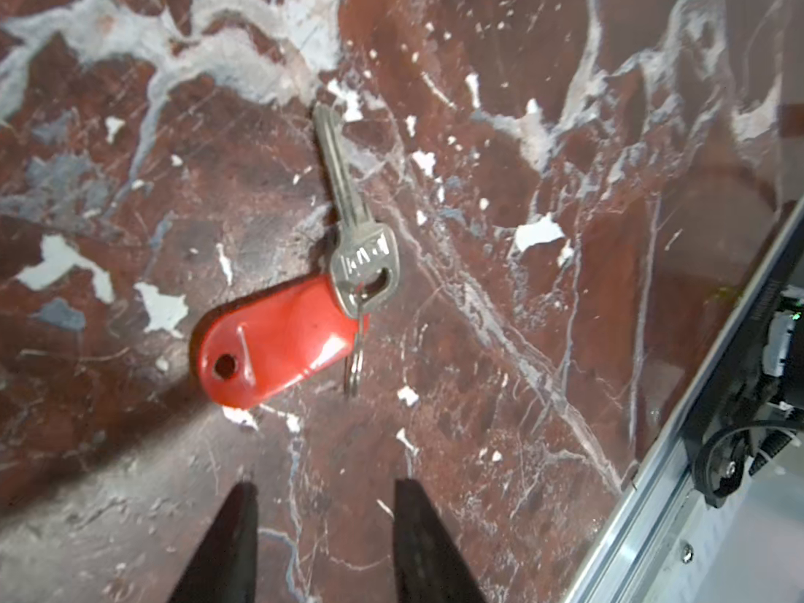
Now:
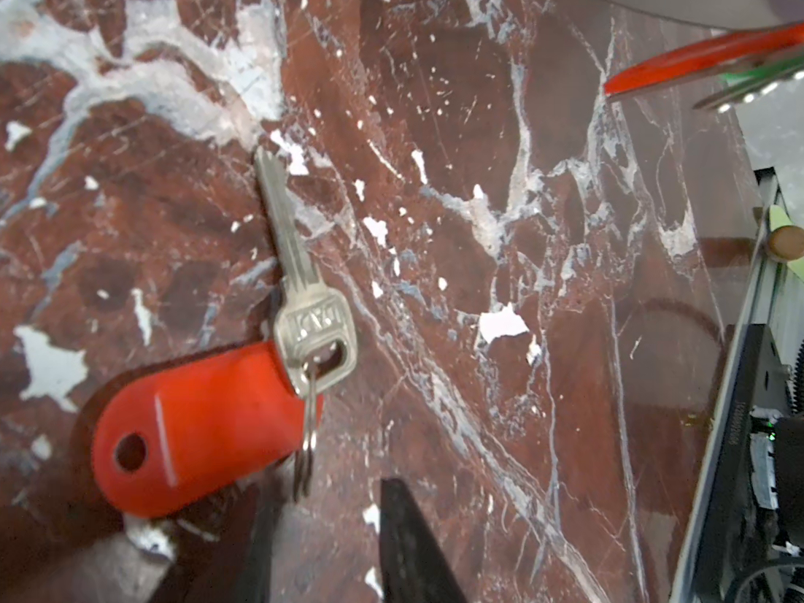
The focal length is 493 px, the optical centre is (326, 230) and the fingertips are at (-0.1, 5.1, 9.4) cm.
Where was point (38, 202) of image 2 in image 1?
[137, 184]
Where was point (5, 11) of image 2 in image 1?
[88, 10]
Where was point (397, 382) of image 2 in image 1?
[433, 294]
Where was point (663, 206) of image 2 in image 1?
[745, 85]
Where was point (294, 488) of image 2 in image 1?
[344, 381]
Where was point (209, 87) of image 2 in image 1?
[270, 48]
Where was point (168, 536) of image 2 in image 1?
[253, 415]
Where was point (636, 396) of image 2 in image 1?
[665, 280]
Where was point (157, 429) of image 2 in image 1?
[242, 350]
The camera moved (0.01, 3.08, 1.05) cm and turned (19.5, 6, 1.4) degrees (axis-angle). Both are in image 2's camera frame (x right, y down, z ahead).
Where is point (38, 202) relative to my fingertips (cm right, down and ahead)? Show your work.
Match in image 1: (137, 184)
Lens distortion: small
Without the rotation = (137, 184) rotated by (-19.5, -6, -1.4) degrees = (69, 362)
Shift in y = 362 - 202 = 160 px
Pixels from centre = 362 - 230 = 132 px
Depth = (focal length × move down - pixels from centre × move ahead) / shift = (493 × 3.08 - 132 × 1.05) / 160 = (1518.44 - 138.6) / 160 = 1379.84 / 160 = 8.6 cm
Right of the camera = (x - centre x) × depth / focal length = (38 - 326) × 8.6 / 493 = -5.0 cm
Down from the camera = (y - centre y) × depth / focal length = (202 - 230) × 8.6 / 493 = -0.5 cm
From the fingertips = (right, down, depth) - fingertips = (-5.0, -0.5, 8.6) - (-0.1, 5.1, 9.4) = (-4.9, -5.6, -0.8) cm
Between the fingers? no
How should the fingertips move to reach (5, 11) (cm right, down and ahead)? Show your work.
Match in image 1: (88, 10)
Lens distortion: small
Without the rotation = (88, 10) rotated by (-19.5, -6, -1.4) degrees = (41, 190)
Shift in y = 190 - 11 = 179 px
Pixels from centre = 190 - 230 = -40 px
Depth = (focal length × move down - pixels from centre × move ahead) / shift = (493 × 3.08 - (-40) × 1.05) / 179 = (1518.44 - (-42)) / 179 = 1560.44 / 179 = 8.7 cm
Right of the camera ≈ -5.7 cm
Down from the camera ≈ -3.6 cm
From the fingertips = (right, down, depth) - fingertips = (-5.7, -3.6, 8.7) - (-0.1, 5.1, 9.4) = (-5.6, -8.7, -0.7) cm
Between the fingers? no
